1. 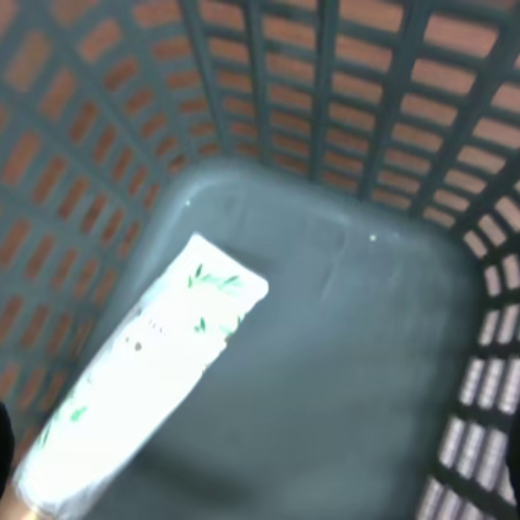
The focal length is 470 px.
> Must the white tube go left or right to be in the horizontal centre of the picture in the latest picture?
right
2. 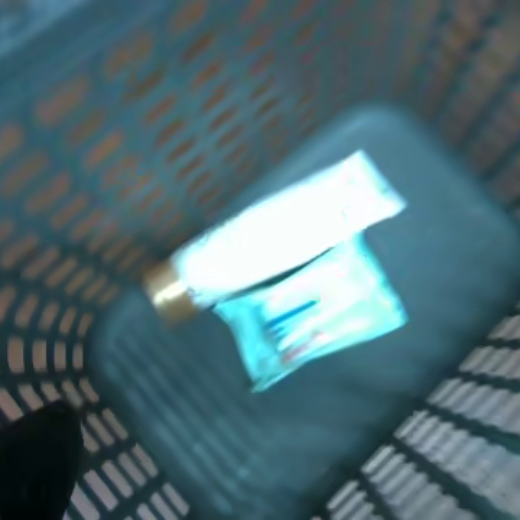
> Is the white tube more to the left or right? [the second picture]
right
